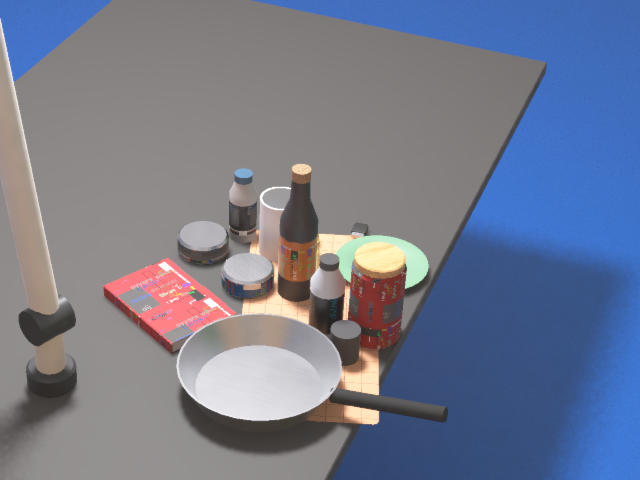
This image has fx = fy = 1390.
how far away is the cylinder at x=346, y=340 from the camera in this shot
Round it. Reply in plain English. It's roughly 207 centimeters from the lens.
how far away is the pan at x=273, y=375 from the camera in this shot
Round it. Reply in plain English. It's roughly 207 centimeters from the lens.
how far away is the surface at x=394, y=274 from the camera in this shot
Round it. Reply in plain English. It's roughly 205 centimeters from the lens.
how far away is the surface at x=155, y=98 from the camera in this shot
Round it. Reply in plain English. It's roughly 273 centimeters from the lens.
